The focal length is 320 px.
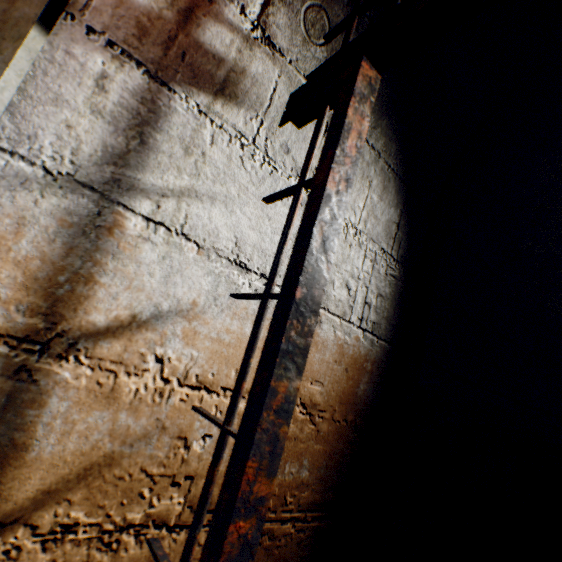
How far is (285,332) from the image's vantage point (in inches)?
23.6

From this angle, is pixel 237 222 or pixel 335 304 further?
pixel 335 304

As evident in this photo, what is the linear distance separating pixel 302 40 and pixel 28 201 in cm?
93

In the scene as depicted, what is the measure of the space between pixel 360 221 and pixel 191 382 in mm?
850

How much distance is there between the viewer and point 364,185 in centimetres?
126

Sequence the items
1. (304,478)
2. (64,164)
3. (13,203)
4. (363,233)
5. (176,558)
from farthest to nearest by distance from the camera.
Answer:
(363,233), (304,478), (176,558), (64,164), (13,203)

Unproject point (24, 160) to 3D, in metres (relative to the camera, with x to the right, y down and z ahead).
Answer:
(-0.49, -0.23, 0.61)

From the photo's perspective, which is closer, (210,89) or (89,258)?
(89,258)

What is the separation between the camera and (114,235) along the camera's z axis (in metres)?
0.70

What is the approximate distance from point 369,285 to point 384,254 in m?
0.17

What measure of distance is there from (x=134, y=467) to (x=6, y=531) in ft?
0.75

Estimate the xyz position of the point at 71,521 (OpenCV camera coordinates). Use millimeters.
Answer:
(-425, 489, 626)

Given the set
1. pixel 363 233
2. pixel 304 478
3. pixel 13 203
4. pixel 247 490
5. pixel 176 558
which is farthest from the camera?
pixel 363 233

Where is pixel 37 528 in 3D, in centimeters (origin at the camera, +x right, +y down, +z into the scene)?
(-47, 48, 59)

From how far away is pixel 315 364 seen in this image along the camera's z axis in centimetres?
107

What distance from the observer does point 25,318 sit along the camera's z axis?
1.95 ft

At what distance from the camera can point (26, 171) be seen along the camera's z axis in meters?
0.61

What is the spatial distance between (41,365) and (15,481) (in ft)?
0.70

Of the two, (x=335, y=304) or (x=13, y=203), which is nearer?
(x=13, y=203)

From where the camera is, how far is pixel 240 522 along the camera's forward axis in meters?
0.52

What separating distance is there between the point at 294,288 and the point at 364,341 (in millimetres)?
715

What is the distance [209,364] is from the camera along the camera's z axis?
0.83 metres

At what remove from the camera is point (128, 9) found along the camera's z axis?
0.73 metres
